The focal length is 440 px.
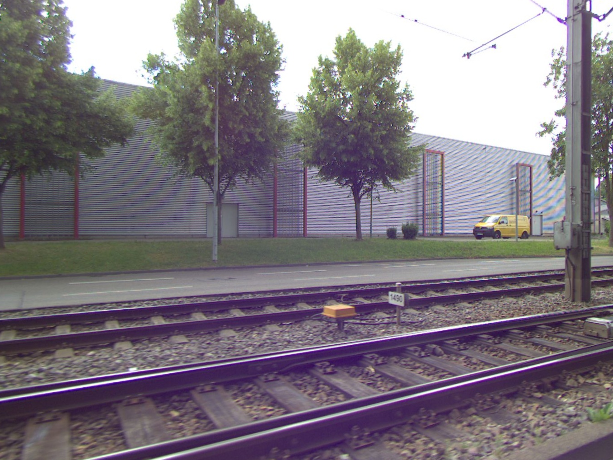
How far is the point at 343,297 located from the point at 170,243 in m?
14.5

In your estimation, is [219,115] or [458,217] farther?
[458,217]

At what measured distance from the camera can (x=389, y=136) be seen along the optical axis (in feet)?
86.7

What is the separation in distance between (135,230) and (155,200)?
2.14m

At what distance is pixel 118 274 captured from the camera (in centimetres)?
1480

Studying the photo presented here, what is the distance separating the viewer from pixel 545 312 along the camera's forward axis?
21.3 ft

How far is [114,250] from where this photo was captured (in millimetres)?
18928

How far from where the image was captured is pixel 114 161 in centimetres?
2657

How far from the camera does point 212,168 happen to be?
68.8 ft

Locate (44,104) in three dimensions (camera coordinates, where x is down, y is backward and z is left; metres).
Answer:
(-4.86, -18.09, 10.55)

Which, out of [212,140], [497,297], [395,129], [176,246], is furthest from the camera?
[395,129]

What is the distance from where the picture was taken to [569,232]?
27.6ft

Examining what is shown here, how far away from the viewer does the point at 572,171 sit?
28.1 feet

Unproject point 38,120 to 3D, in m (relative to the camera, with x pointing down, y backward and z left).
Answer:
(-3.98, -16.94, 10.09)

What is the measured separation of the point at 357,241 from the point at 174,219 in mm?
11817

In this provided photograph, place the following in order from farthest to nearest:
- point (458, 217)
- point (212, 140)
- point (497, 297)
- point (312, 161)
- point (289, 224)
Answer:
point (458, 217), point (289, 224), point (312, 161), point (212, 140), point (497, 297)

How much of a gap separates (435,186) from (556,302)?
33.8 metres

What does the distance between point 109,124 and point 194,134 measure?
3.88m

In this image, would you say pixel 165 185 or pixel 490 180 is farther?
pixel 490 180

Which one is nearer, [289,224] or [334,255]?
[334,255]

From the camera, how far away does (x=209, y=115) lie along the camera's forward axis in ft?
64.3

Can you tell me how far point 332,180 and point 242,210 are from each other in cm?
651

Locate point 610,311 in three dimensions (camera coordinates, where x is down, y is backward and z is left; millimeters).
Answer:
(1213, -6841, -4743)
